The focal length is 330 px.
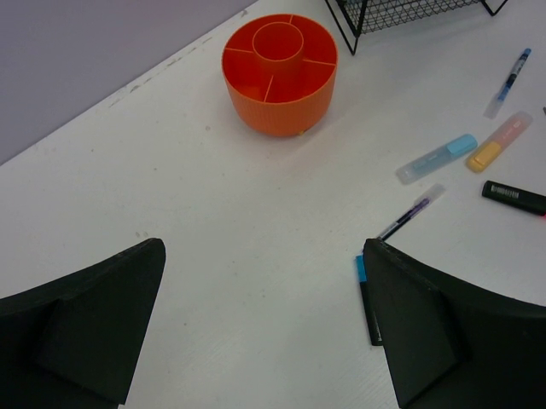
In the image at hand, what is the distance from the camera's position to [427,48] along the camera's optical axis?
20.57 inches

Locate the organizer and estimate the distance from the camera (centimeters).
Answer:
(281, 72), 40.0 centimeters

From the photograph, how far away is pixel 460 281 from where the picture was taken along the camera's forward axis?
93mm

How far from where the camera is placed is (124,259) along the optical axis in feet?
0.37

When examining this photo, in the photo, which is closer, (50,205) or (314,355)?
(314,355)

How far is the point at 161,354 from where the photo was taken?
39.7 centimetres

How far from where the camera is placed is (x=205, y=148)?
0.49 meters

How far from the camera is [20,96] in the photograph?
1.478 ft

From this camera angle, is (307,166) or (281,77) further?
(307,166)

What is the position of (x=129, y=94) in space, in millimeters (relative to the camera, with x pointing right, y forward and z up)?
(-235, 533, 185)

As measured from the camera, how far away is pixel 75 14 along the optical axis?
0.42 m

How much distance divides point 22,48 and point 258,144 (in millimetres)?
318

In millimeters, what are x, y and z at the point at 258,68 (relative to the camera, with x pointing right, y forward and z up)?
(-22, 419, 177)

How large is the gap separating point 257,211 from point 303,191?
0.225ft

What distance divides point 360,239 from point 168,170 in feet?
0.93

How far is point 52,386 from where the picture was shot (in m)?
0.08

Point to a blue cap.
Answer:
[361,267]

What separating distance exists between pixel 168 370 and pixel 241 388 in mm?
90

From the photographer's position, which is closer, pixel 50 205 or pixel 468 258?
pixel 468 258
